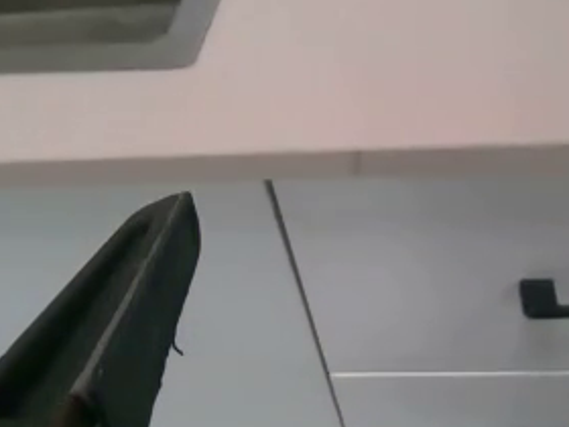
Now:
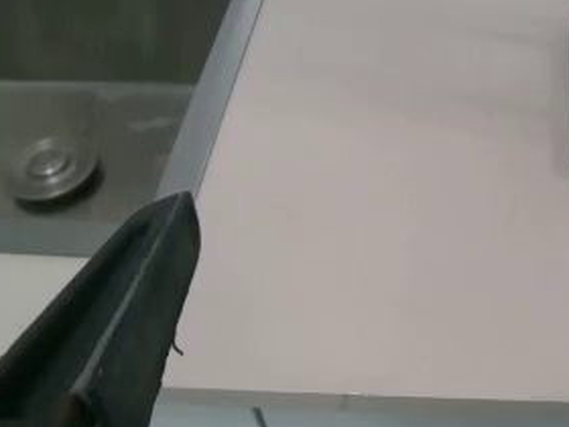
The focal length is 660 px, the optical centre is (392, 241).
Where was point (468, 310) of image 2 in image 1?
[473, 83]
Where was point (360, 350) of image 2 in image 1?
[370, 118]
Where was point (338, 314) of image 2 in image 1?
[348, 94]
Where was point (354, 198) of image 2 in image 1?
[361, 9]
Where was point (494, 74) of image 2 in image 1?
out of view
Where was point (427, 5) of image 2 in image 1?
out of view
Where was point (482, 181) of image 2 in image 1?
out of view
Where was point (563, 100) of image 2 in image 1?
out of view
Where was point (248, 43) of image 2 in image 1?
out of view
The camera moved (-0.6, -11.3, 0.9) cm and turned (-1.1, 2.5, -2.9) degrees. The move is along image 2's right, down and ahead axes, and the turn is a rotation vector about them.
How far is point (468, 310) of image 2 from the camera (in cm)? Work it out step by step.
In image 1: (473, 83)
Lens distortion: small
With the camera's turn undone = (473, 83) rotated by (1.1, -2.5, 2.9) degrees = (452, 74)
Parallax in y = 74 - 310 = -236 px
Pixels from centre = 74 - 241 = -167 px
Depth = (focal length · move down - pixels from centre · move ahead) / parallax = (660 · (-11.3) - (-167) · 0.9) / (-236) = (-7458 - (-150.3)) / (-236) = -7307.7 / (-236) = 31.0 cm
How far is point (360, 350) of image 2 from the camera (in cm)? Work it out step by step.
In image 1: (370, 118)
Lens distortion: small
With the camera's turn undone = (370, 118) rotated by (1.1, -2.5, 2.9) degrees = (348, 103)
Parallax in y = 103 - 350 = -247 px
Pixels from centre = 103 - 241 = -138 px
Depth = (focal length · move down - pixels from centre · move ahead) / parallax = (660 · (-11.3) - (-138) · 0.9) / (-247) = (-7458 - (-124.2)) / (-247) = -7333.8 / (-247) = 29.7 cm
